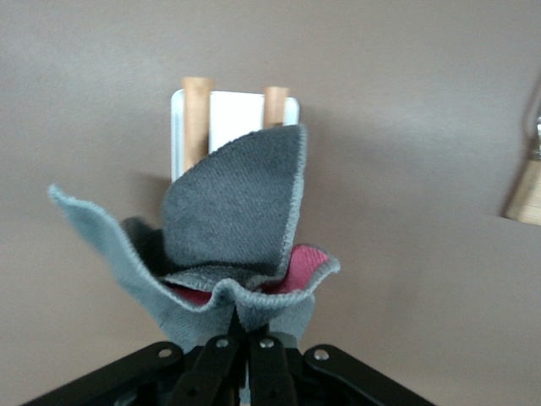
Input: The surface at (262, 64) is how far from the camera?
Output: 11.0 inches
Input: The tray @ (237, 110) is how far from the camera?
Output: 10.9 inches
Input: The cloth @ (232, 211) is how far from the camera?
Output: 6.1 inches
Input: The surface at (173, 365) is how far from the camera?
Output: 4.2 inches
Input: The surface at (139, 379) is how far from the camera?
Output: 3.8 inches
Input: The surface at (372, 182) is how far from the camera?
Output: 12.4 inches
